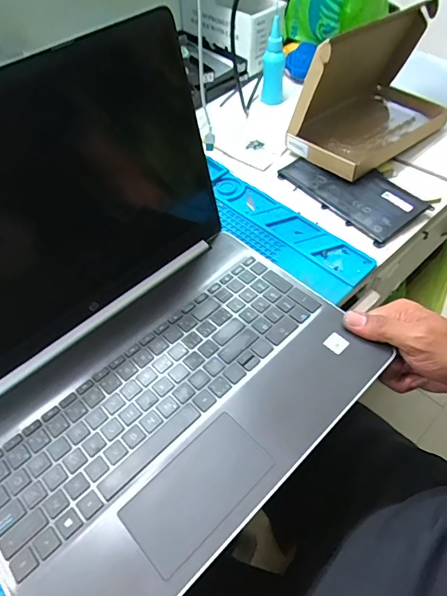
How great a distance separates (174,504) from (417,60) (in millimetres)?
817

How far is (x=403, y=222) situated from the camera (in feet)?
1.644

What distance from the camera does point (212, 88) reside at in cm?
71.4

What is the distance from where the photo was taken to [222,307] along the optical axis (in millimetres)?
430

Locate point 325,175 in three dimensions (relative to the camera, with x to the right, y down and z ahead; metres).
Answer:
(0.140, -0.167, 0.565)

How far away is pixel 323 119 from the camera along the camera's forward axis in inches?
25.23

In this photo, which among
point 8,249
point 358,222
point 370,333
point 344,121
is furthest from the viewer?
point 8,249

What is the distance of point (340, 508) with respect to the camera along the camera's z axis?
55.9 cm

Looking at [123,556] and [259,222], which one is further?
[259,222]

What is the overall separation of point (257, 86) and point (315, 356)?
528mm

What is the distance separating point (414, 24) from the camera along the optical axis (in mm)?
620

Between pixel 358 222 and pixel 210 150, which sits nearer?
pixel 358 222

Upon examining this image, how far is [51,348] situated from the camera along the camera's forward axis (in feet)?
1.344

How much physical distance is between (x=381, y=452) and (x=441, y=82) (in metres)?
0.680

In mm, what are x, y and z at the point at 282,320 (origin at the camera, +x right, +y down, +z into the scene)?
(59, 23, 415)

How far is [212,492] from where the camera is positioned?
327 millimetres

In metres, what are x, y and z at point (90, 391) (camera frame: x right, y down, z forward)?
(-0.122, 0.086, 0.379)

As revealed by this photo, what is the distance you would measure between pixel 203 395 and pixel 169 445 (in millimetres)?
51

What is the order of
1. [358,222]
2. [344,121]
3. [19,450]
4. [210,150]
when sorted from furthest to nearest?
[344,121] > [210,150] > [358,222] > [19,450]

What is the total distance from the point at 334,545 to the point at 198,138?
1.796 feet

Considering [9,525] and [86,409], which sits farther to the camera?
[86,409]

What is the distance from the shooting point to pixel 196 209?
62.4 centimetres

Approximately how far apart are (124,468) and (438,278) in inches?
32.12
